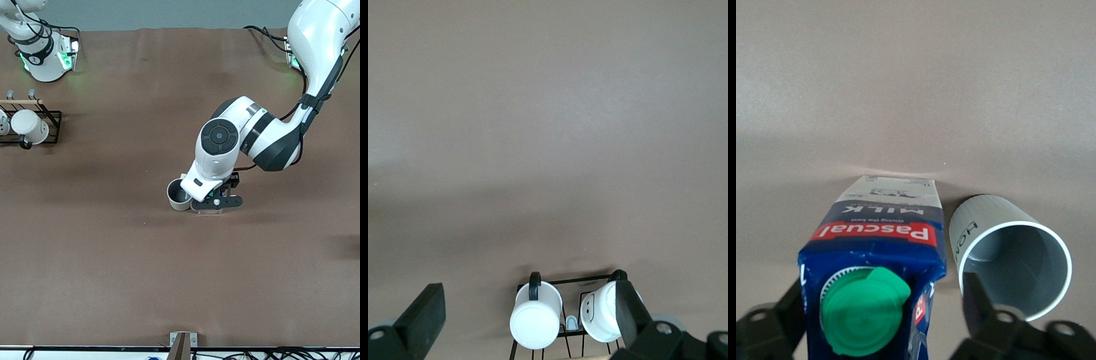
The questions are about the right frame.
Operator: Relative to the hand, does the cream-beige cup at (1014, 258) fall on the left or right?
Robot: That's right.
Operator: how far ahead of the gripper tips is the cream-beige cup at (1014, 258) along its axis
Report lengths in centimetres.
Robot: About 11.8 centimetres, forward only.
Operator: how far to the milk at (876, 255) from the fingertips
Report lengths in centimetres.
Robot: About 6.1 centimetres straight-line.
